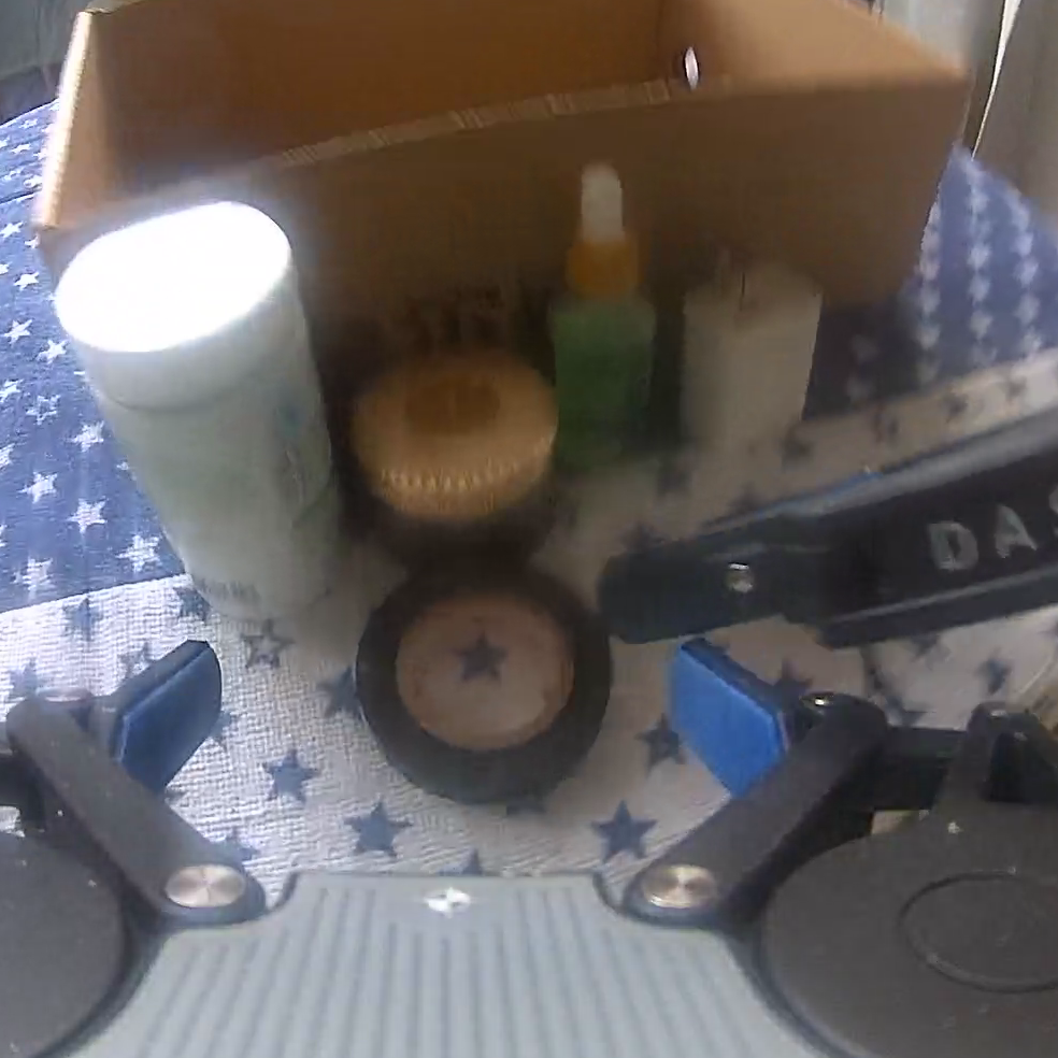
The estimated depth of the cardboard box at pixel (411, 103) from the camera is 16.1 in.
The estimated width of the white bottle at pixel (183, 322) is 2.0 in.
